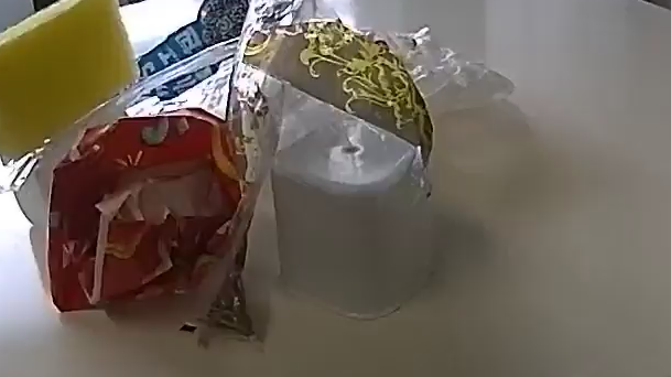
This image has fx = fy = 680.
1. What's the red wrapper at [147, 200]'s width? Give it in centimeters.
8.2 centimeters wide.
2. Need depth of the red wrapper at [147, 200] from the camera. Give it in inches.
Somewhere near 10.7 inches.
